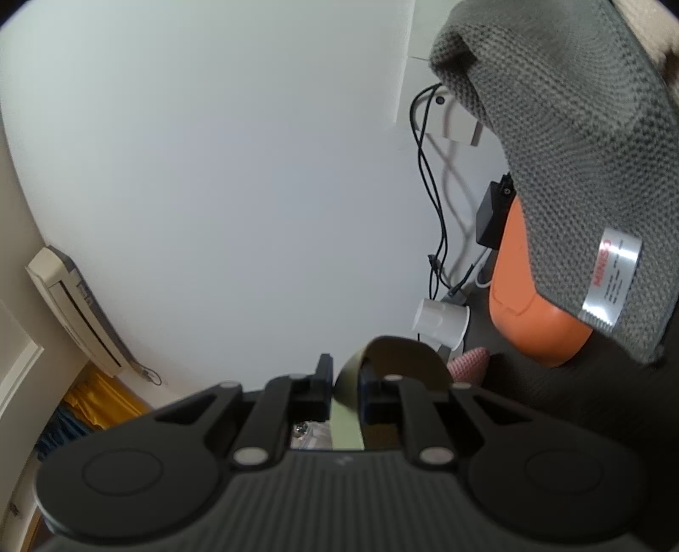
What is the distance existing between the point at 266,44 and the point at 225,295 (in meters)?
0.559

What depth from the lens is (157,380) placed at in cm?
155.5

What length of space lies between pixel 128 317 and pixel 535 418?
1.379 meters

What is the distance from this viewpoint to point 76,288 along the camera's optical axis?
1.138 metres

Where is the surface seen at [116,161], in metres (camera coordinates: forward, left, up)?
(0.526, 0.499, 0.280)

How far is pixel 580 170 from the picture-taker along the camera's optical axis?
0.111 meters

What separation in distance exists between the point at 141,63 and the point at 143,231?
1.390 ft

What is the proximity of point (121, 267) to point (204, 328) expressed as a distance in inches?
13.87

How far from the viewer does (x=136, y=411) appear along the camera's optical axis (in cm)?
153.5

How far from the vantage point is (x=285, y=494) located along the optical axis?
0.142 ft

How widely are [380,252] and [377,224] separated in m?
0.052

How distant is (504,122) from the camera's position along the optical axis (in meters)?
0.156

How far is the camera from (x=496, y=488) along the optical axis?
42mm

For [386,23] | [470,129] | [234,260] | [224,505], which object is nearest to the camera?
[224,505]

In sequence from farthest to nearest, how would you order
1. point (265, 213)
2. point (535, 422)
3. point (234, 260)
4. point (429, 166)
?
1. point (234, 260)
2. point (265, 213)
3. point (429, 166)
4. point (535, 422)

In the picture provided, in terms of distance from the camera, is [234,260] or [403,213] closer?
[403,213]

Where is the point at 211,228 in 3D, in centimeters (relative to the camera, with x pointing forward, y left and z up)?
(57.7, 25.5, 11.8)

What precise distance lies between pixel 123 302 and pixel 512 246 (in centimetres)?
125.2

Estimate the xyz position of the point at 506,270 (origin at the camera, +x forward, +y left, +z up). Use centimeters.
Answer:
(24.1, -13.9, 1.5)

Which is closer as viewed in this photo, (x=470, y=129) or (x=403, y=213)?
(x=470, y=129)

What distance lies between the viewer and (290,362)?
2.754 feet

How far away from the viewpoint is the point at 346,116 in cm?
35.5

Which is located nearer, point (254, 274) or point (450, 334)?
point (450, 334)
